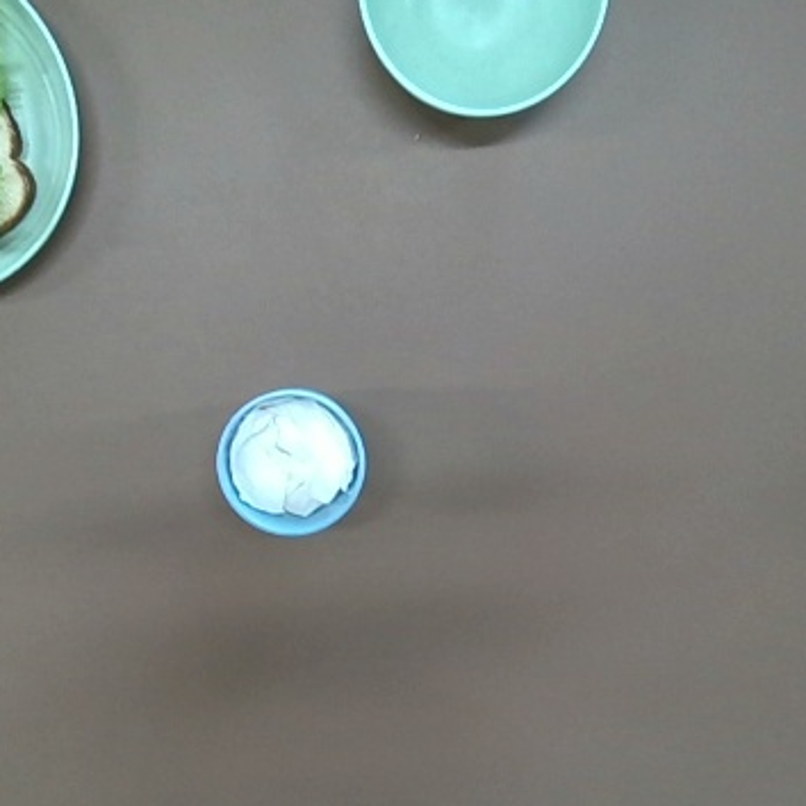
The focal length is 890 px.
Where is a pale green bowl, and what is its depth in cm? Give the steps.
Location: (481, 30)
Endpoints: (367, 34), (597, 34)
Size in pixels = 597 - 367 = 230 px
Physical size ~ 12.5 cm
Depth = focal length * physical size / size in pixels = 890 * 12.5 / 230 = 48.4 cm
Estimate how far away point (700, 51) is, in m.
0.524
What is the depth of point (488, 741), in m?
0.619
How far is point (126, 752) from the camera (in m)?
0.617
